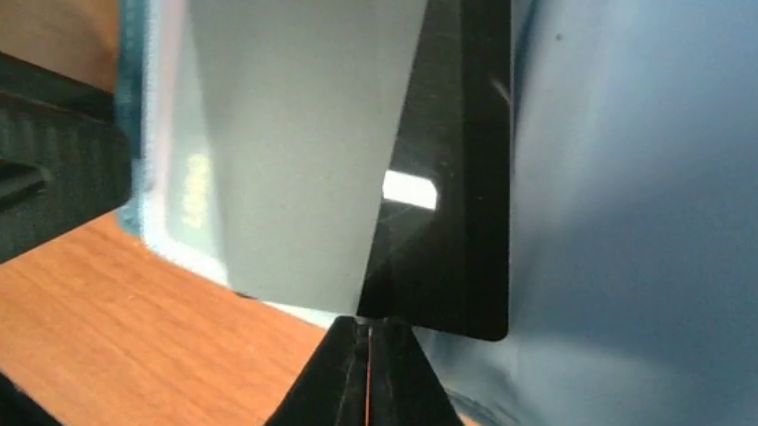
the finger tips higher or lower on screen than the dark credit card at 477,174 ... lower
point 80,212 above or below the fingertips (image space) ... above
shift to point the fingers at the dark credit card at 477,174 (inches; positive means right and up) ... 0.6, 1.3
